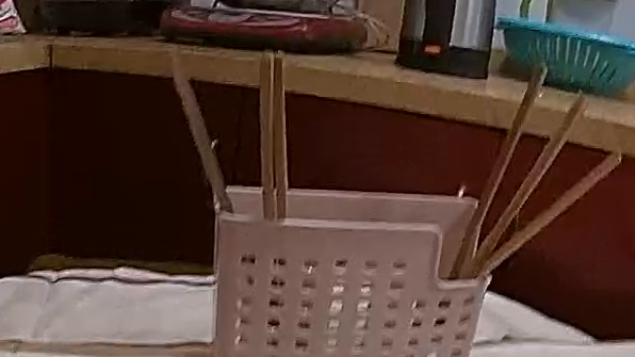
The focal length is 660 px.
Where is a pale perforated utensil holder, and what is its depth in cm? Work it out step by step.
Location: (331, 302)
Endpoints: (215, 302), (480, 311)
Size in the image = sqrt((480 - 215)^2 + (311 - 302)^2) = 265 px
Real size: about 17.7 cm
Distance from the camera = focal length * real size / size in the image = 660 * 17.7 / 265 = 44.1 cm
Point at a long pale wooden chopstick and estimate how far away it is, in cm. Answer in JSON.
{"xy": [461, 258], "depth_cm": 43.7}
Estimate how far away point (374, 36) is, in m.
1.271
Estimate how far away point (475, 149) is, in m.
0.817
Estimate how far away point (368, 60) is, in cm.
101.1
